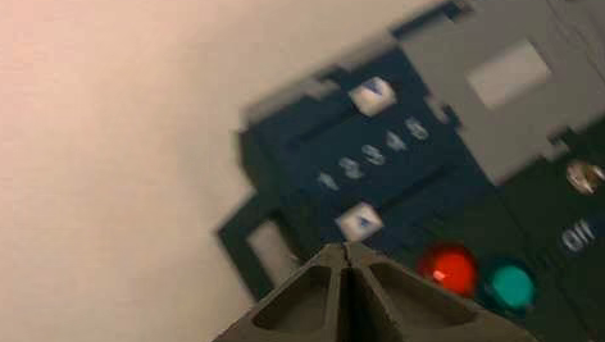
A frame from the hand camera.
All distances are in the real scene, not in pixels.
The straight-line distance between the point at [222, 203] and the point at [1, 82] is 0.176 meters.
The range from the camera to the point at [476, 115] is 0.320 meters.
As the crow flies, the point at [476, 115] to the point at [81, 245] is 0.265 meters.
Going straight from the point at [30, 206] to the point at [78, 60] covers 0.108 meters.
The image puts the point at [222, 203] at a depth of 0.385 meters.
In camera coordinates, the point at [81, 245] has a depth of 0.370 meters.
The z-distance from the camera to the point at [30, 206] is 0.373 meters.
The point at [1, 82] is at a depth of 0.389 meters.
